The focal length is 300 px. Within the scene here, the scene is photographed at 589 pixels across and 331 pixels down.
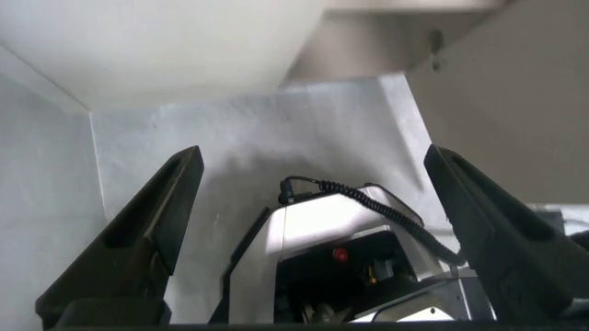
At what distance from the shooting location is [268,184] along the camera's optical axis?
788mm

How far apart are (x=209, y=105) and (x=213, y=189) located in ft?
0.70

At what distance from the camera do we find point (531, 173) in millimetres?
602

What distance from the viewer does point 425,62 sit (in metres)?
0.75

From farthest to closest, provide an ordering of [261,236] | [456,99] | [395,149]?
[395,149] → [456,99] → [261,236]

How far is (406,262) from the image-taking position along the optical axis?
64.1 cm

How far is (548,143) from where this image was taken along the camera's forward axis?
552 millimetres

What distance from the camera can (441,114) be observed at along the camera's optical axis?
0.76 metres

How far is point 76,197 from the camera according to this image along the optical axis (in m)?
0.56

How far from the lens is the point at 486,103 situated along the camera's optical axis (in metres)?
0.64

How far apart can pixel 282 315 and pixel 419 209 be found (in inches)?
21.45

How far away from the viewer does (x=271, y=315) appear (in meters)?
0.55

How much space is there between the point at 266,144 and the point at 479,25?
1.762 feet

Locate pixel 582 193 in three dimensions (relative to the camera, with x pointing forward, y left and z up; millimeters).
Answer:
(534, -523, -43)

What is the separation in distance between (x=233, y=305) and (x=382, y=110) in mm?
663

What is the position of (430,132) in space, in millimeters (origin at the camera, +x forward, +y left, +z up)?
(811, -373, 101)

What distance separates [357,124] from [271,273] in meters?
0.50

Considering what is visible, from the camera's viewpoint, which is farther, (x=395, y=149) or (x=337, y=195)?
(x=395, y=149)

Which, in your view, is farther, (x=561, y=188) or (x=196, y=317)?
(x=196, y=317)

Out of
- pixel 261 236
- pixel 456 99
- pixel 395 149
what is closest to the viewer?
pixel 261 236

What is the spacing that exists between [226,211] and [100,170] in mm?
300

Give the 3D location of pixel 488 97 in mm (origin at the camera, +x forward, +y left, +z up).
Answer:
(628, -414, 155)

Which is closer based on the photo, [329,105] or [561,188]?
[561,188]
